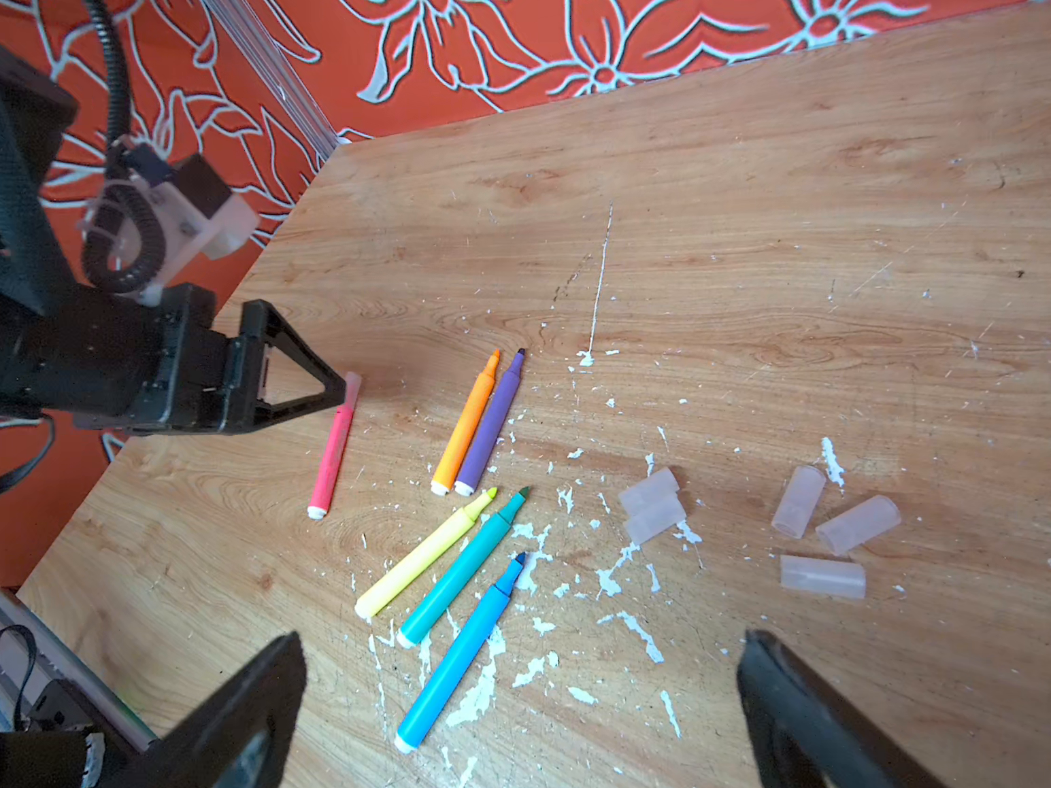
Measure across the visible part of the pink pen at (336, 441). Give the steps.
Physical span ≈ 13.8 cm
Edges: (315, 520), (355, 373)
Apparent span = sqrt((355 - 315)^2 + (520 - 373)^2) = 152 px
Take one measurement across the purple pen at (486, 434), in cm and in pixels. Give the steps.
Physical span ≈ 12.4 cm
Edges: (461, 494), (523, 349)
Apparent span = sqrt((523 - 461)^2 + (494 - 349)^2) = 158 px
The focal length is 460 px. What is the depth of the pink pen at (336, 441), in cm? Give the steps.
Distance from the camera = focal length * physical span / apparent span = 460 * 13.8 / 152 = 41.8 cm
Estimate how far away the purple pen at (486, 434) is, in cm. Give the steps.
Distance from the camera = focal length * physical span / apparent span = 460 * 12.4 / 158 = 36.1 cm
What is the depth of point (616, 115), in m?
0.525
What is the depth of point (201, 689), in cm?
34.8
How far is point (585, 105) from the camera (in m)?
0.562
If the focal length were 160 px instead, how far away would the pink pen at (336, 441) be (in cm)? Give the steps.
Distance from the camera = focal length * physical span / apparent span = 160 * 13.8 / 152 = 14.5 cm
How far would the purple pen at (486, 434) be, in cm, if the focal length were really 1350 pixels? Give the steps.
Distance from the camera = focal length * physical span / apparent span = 1350 * 12.4 / 158 = 105.9 cm
